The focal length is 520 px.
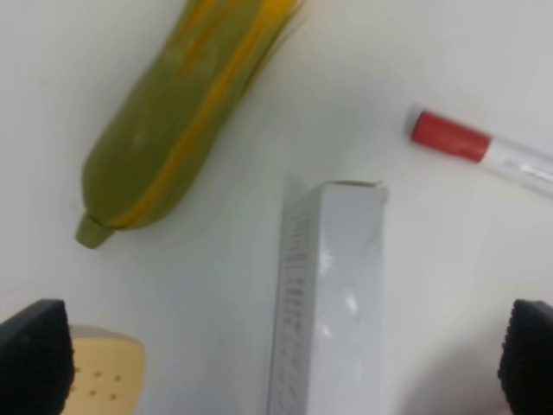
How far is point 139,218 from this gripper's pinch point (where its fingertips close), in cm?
15.1

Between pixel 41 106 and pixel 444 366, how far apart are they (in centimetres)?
26.6

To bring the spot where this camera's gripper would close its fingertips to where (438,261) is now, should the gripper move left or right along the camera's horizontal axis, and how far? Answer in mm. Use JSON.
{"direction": "right", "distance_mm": 84}

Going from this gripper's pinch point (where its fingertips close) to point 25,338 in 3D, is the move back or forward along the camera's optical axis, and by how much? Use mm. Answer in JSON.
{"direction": "back", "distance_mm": 23}

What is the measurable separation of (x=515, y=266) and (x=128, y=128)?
8.38 inches

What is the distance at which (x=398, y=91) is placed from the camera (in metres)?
0.305

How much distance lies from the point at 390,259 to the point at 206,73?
0.139 metres

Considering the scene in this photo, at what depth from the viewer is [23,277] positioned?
0.293 meters

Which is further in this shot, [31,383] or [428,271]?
[428,271]

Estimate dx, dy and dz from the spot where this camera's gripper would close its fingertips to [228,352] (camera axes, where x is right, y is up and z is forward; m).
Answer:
(-0.029, -0.047, 0.162)

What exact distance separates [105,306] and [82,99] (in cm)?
11.9

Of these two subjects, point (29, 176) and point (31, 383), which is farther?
point (29, 176)

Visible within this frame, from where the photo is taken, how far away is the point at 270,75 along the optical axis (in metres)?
0.308

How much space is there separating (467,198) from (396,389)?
11.0cm

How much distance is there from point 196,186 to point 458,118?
6.04 inches

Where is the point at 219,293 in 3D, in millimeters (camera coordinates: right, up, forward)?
(-32, -47, 288)

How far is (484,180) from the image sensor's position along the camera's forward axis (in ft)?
0.966

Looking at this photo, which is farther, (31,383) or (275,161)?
(275,161)

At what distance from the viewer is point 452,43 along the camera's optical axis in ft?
1.012

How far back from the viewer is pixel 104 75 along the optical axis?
1.013 feet

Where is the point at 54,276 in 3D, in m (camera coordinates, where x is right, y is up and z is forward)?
(-0.123, -0.038, 0.292)

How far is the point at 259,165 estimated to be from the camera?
0.986ft

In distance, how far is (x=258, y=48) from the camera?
0.274m

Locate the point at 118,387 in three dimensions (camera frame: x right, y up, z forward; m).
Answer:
(-0.082, -0.092, 0.272)

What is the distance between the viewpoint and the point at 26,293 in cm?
29.1
